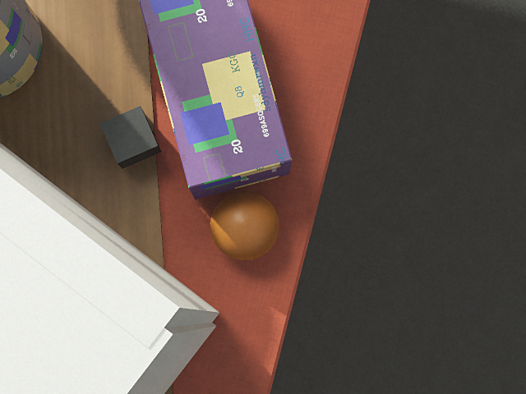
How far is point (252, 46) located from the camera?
0.702m

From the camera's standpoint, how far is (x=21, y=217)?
1.246ft

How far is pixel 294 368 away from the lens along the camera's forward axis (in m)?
1.622

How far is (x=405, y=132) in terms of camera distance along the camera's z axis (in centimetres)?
165.5

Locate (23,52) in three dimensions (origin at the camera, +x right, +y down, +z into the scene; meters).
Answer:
(-0.144, -0.087, 0.720)

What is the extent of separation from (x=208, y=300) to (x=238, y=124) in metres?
0.124

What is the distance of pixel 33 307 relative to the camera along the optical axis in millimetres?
377

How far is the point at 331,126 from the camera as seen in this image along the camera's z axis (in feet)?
2.518

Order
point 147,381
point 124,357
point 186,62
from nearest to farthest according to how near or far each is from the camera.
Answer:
point 124,357, point 147,381, point 186,62

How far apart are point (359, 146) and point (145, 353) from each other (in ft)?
4.245

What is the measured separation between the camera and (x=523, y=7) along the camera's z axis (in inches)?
65.88

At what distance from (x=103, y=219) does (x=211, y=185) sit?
0.283 ft

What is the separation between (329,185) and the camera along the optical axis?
1648 millimetres

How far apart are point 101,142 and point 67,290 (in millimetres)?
393

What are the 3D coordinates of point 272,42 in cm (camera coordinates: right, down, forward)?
(0.6, -10.0, 77.3)

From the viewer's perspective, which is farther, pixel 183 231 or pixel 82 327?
pixel 183 231

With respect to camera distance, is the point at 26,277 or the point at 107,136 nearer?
the point at 26,277
